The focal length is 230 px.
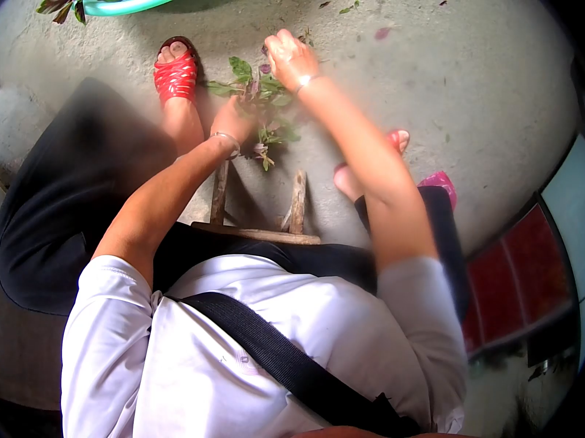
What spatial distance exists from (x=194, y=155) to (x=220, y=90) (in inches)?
7.37

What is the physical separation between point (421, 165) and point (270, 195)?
1.531 feet

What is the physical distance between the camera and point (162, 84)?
0.984ft

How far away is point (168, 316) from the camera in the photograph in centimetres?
13.3

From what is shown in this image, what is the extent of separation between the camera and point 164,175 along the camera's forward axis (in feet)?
0.719

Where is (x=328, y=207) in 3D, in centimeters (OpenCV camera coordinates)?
(11.6, -3.6, 72.1)

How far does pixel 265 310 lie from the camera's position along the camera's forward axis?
16.5 centimetres

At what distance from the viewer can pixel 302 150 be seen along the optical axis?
522 millimetres

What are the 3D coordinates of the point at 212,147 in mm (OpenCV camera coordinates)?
(-113, -102, 294)

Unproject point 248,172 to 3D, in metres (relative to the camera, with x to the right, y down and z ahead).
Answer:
(-0.114, -0.120, 0.565)

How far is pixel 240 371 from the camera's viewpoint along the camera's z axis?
4.32 inches

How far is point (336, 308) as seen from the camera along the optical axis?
170 millimetres

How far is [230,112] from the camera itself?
13.40 inches

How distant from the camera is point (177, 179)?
0.230 meters
